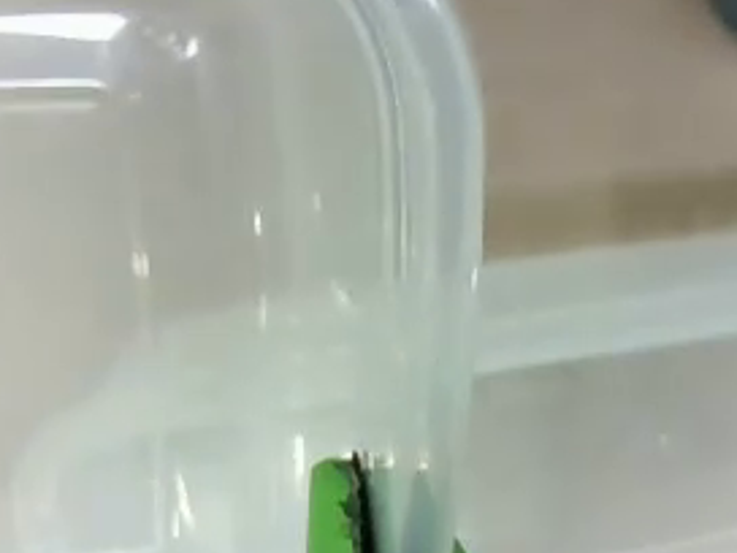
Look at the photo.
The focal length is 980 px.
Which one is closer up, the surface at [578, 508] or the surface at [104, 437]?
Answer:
The surface at [104, 437].
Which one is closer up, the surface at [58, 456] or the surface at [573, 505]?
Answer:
The surface at [58, 456].
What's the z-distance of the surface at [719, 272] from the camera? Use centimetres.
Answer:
31.7 centimetres.
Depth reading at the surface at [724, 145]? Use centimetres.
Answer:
33.5 centimetres.
